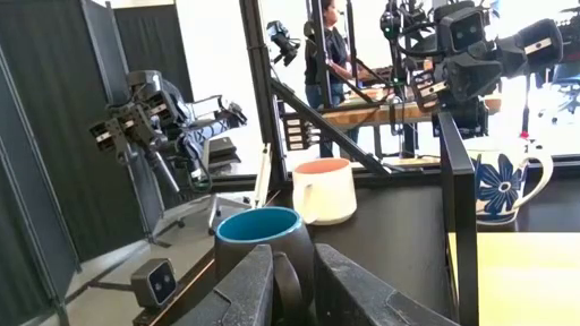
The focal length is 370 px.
How much space is there between your fingertips and the cup near (324, 188)? Reply in plain English.
The gap between the jaw tips and the cup near (324, 188) is about 0.415 metres.
Could you tell me how far to the left or right the blue-flowered mug near (500, 157) is from the fingers? Reply in plain English.
Lining my fingers up with the blue-flowered mug near (500, 157) takes a sideways move of 0.276 metres to the right.
What's the forward offset of the blue-flowered mug near (500, 157) from the fingertips along the tool axis? Reply in plain English.
The axial distance from the jaws to the blue-flowered mug near (500, 157) is 0.345 metres.
